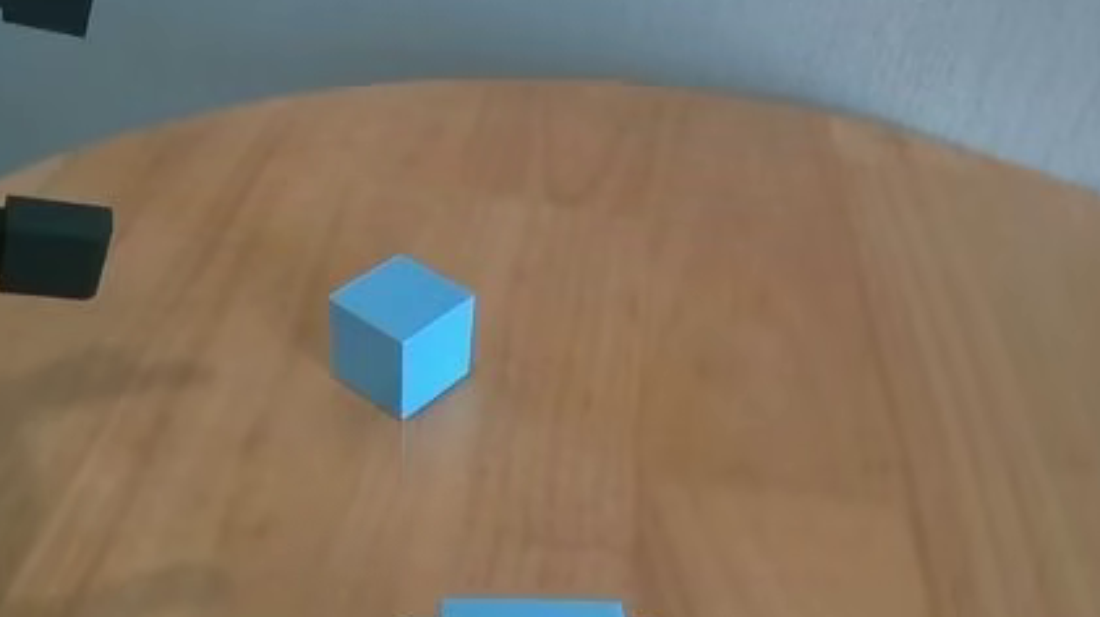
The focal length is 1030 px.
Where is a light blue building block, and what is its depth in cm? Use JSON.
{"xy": [406, 320], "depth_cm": 28.9}
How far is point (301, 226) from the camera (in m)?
0.375
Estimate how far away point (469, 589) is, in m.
0.259
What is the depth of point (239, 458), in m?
0.288
